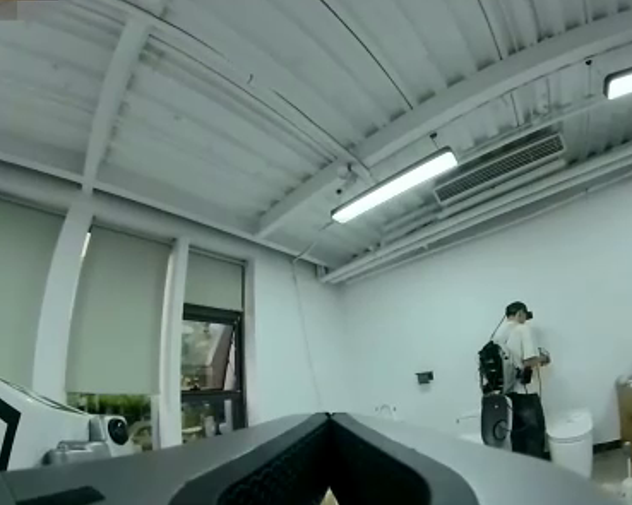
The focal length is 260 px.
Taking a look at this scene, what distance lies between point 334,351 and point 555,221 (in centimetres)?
304.9

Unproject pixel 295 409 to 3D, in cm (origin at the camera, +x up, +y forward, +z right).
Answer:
(-172.5, 251.8, -24.7)

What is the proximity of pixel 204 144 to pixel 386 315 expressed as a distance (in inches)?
108.91

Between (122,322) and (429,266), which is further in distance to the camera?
(429,266)

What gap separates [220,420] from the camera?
224.6 centimetres

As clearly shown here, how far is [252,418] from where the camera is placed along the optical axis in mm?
2183

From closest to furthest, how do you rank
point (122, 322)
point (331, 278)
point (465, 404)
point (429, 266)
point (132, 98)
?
point (132, 98) → point (122, 322) → point (465, 404) → point (429, 266) → point (331, 278)

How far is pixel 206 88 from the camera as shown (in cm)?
151.6

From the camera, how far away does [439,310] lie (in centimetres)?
274.3

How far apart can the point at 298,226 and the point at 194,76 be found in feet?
6.038

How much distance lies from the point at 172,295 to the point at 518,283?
3.372 m

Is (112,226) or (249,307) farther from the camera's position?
(249,307)

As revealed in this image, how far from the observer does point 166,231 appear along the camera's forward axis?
2.259 metres

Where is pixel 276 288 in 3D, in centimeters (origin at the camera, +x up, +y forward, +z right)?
(-41.9, 300.0, -46.8)

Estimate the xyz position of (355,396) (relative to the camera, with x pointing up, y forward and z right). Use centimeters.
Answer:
(-193.9, 311.9, 52.1)

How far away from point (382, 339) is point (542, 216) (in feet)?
7.837

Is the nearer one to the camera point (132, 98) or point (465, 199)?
point (132, 98)

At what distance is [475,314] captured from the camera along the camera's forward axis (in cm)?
243.7

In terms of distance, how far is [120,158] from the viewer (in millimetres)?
1828

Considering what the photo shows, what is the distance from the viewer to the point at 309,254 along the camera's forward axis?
3302 mm

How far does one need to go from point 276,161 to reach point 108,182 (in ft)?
4.616

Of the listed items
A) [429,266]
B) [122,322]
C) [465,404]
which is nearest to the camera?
[122,322]

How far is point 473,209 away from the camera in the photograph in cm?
233.3
